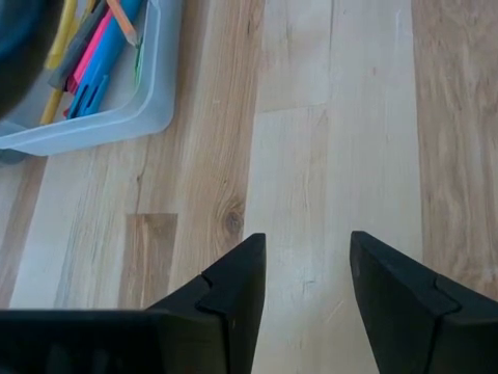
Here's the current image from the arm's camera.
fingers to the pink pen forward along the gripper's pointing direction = 15.9 cm.
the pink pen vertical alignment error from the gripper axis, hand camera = 4.8 cm up.
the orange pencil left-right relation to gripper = Left.
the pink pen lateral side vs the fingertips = Left.
